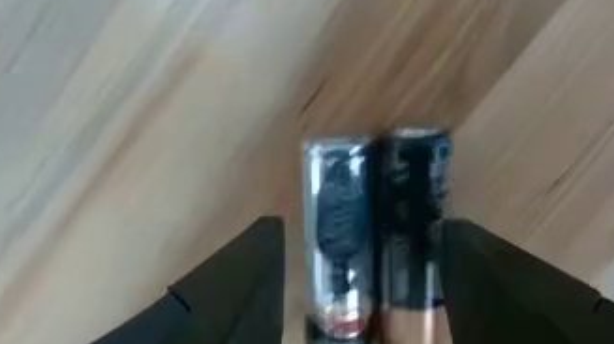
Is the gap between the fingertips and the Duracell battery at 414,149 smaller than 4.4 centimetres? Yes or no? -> Yes
